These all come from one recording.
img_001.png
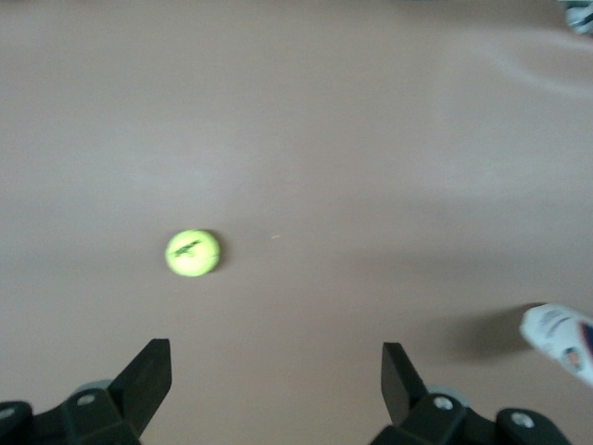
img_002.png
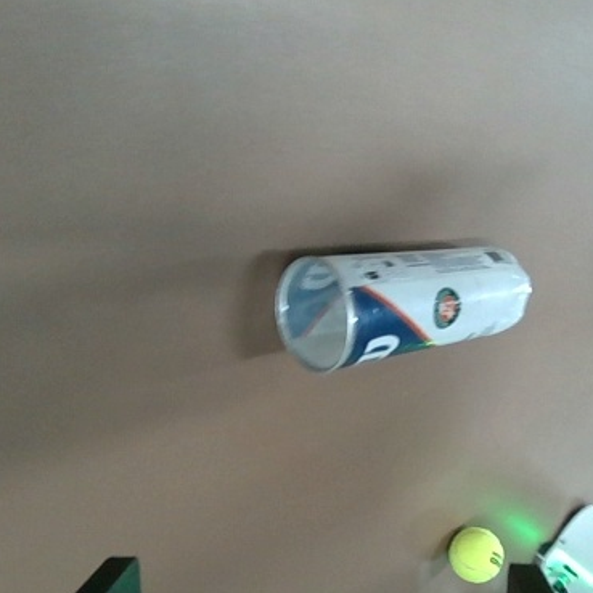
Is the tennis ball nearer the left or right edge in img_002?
right
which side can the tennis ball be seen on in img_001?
left
